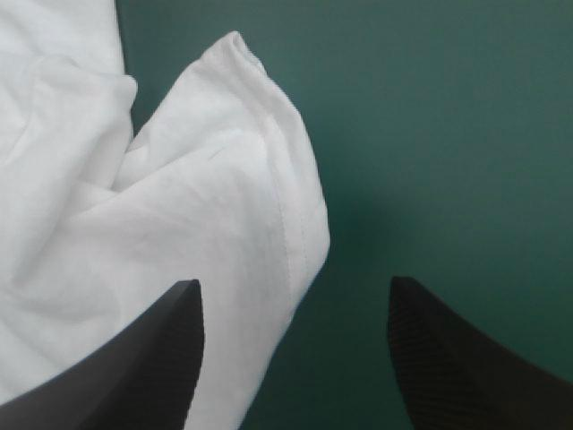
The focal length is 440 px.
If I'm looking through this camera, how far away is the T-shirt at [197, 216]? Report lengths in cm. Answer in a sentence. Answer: The T-shirt at [197, 216] appears at a camera distance of 18.5 centimetres.
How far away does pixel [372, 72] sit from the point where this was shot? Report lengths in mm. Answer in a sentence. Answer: The estimated depth of pixel [372, 72] from the camera is 185 millimetres.
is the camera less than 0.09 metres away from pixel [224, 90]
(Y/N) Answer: N
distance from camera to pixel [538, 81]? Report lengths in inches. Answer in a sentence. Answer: In camera coordinates, pixel [538, 81] has a depth of 7.2 inches.
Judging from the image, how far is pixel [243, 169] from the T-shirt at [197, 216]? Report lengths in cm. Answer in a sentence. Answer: Pixel [243, 169] and the T-shirt at [197, 216] sit about 2.9 centimetres from each other.
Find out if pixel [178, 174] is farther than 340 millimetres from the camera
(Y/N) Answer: N
